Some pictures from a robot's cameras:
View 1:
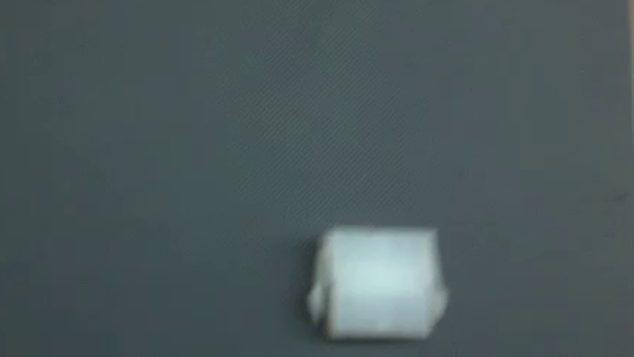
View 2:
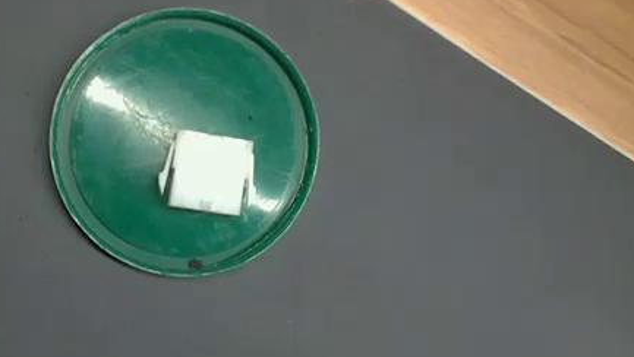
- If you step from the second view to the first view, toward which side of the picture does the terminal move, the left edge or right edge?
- right edge
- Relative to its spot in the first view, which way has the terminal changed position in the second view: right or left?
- left
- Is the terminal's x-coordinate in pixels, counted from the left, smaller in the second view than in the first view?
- yes
